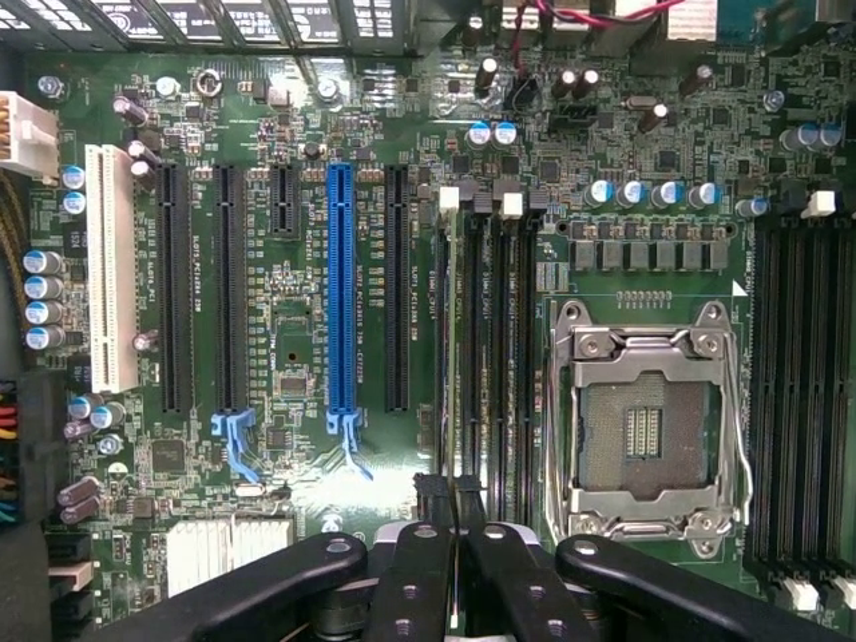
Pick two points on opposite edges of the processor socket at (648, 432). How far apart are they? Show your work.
Physical span ≈ 8.3 cm
Edge pixels: (647, 538), (651, 327)
Apparent span = √((651 - 647)² + (538 - 327)²) = 211 px
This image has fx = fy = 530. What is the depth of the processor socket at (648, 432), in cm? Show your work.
Distance = focal length × physical span / apparent span = 530 × 8.3 / 211 = 20.8 cm
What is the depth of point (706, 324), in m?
0.207
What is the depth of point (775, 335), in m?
0.208
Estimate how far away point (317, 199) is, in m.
0.199
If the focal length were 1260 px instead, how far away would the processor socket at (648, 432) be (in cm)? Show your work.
Distance = focal length × physical span / apparent span = 1260 × 8.3 / 211 = 49.6 cm
